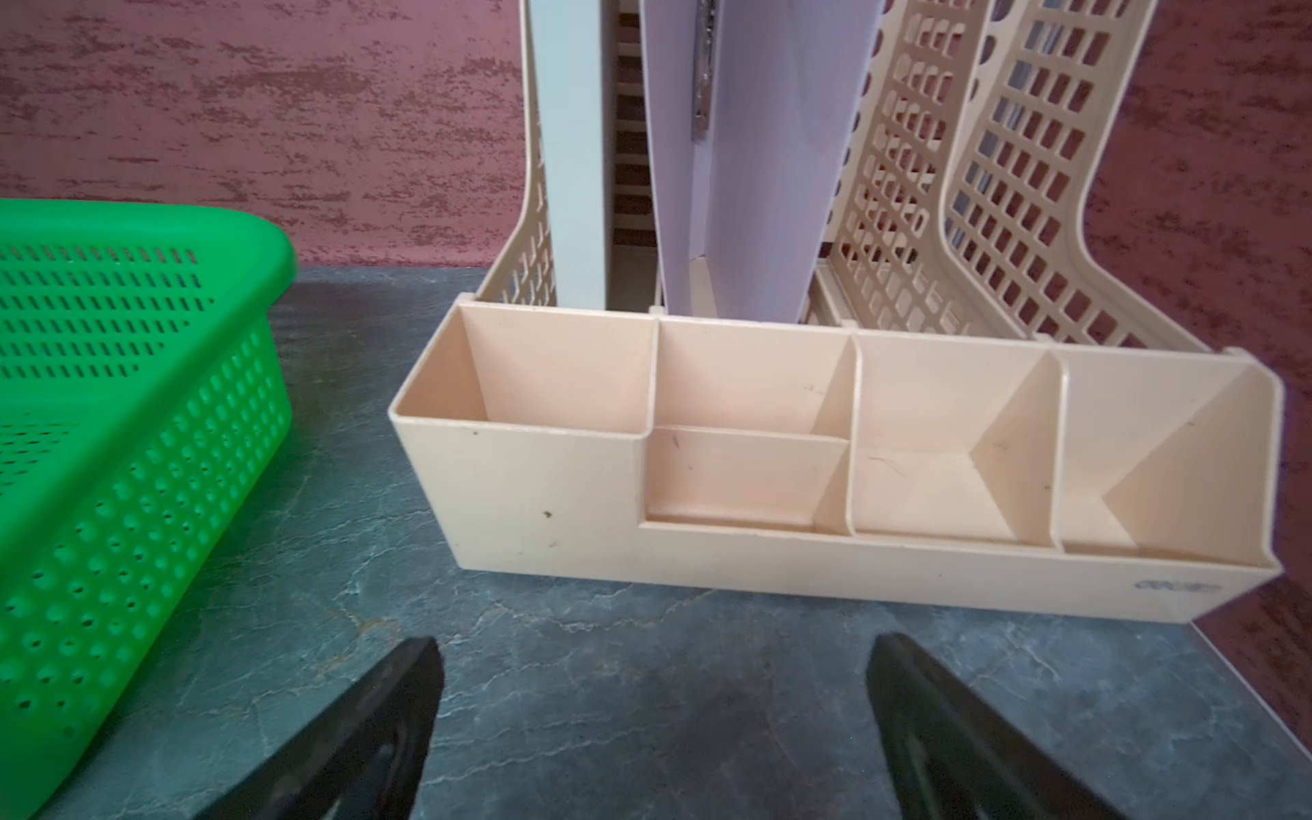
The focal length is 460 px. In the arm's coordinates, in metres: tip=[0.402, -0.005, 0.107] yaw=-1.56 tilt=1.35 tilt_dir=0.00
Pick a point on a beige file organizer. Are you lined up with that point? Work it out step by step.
Beige file organizer: at (781, 568)
Going straight down, the gripper lands at: (645, 796)
Offset right in the image: about 0.055 m
Offset up in the image: about 0.064 m
Image right, in the arm's axes = (cos(yaw), sin(yaw)) = (cos(-1.56), sin(-1.56)) = (0.011, -1.000)
Image up, in the arm's axes = (-sin(yaw), cos(yaw)) = (1.000, 0.011)
Move = offset right * image right + offset up * image up = 0.055 * (0.011, -1.000) + 0.064 * (1.000, 0.011) = (0.065, -0.054) m
New position = tip + move = (0.402, -0.005) + (0.065, -0.054) = (0.467, -0.059) m
Length of the move = sqrt(0.065^2 + (-0.054)^2) = 0.085 m
Lined up (within 0.02 m)? 0.085 >= 0.02, so no
